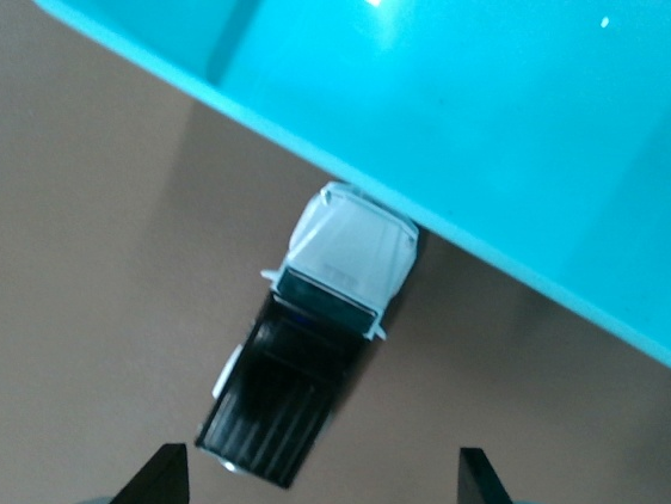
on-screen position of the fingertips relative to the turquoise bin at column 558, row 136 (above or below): Below.
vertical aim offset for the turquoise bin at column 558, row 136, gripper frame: 124 mm up.
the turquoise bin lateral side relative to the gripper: Right.
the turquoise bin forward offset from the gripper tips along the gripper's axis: 63 mm.
